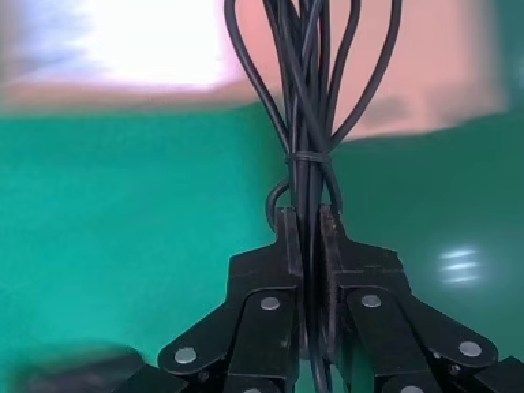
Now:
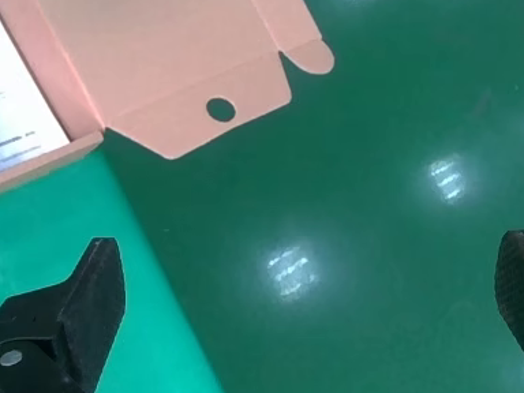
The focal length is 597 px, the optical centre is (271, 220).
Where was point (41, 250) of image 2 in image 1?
[158, 190]
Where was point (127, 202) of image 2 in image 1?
[246, 174]
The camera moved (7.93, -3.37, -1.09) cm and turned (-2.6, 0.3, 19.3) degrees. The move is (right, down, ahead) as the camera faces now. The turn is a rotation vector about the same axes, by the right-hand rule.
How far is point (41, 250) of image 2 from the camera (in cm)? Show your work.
Same point in image 1: (158, 190)
Lens distortion: small
Corrected for the turn = (158, 190) rotated by (2.6, -0.3, -19.3) degrees = (147, 203)
Parallax in x = 147 − 41 = 106 px
Pixels from centre = 147 − 271 = -124 px
Depth = (focal length × move right − pixels from centre × move ahead) / parallax = (597 × 7.93 − (-124) × (-1.09)) / 106 = (4734.21 − 135.16) / 106 = 4599.05 / 106 = 43.4 cm
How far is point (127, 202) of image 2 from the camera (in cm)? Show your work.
Same point in image 1: (246, 174)
Lens distortion: small
Corrected for the turn = (246, 174) rotated by (2.6, -0.3, -19.3) degrees = (224, 159)
Parallax in x = 224 − 127 = 97 px
Pixels from centre = 224 − 271 = -47 px
Depth = (focal length × move right − pixels from centre × move ahead) / parallax = (597 × 7.93 − (-47) × (-1.09)) / 97 = (4734.21 − 51.23) / 97 = 4682.98 / 97 = 48.3 cm
